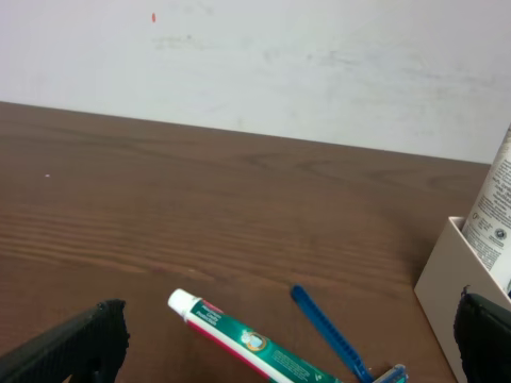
The end effector reaches the small toothpaste tube at x=278, y=365 with its fingertips after moving 0.4 cm left, 14.8 cm down and 9.6 cm forward.
